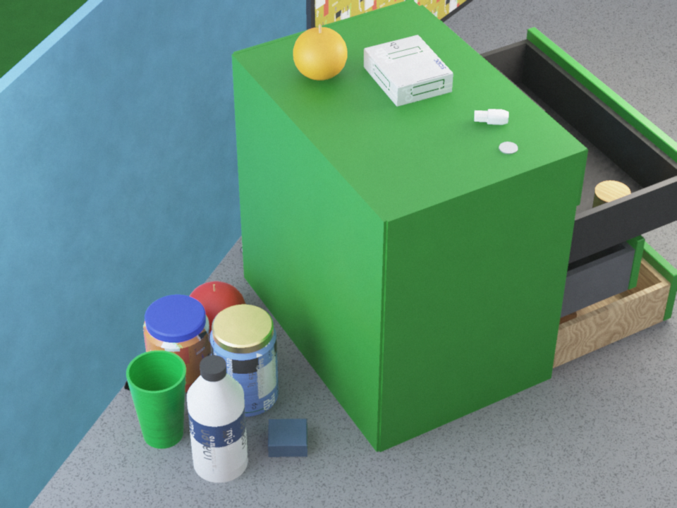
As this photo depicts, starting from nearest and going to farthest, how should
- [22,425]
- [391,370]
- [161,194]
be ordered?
[391,370], [22,425], [161,194]

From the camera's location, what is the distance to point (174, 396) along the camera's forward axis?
5.456 feet

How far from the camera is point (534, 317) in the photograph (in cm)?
171.5

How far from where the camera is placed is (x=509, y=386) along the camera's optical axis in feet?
5.83

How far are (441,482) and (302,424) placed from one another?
0.18 m

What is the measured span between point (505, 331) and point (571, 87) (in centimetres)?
37.4

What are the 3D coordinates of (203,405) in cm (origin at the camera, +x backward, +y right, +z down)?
(-160.8, -15.3, 17.2)

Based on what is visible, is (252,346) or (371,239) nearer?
(371,239)

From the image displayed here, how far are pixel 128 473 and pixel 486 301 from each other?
0.47 metres

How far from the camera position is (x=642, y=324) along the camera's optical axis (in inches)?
73.48

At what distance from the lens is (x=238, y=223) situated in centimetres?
294.8

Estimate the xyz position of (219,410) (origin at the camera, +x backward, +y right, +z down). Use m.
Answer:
(-1.607, -0.135, 0.178)

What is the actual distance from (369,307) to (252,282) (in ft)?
1.22

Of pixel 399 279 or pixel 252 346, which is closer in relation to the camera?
pixel 399 279

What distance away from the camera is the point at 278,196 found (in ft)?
5.69

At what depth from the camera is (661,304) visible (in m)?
1.86

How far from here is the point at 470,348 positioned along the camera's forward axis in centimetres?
168.7

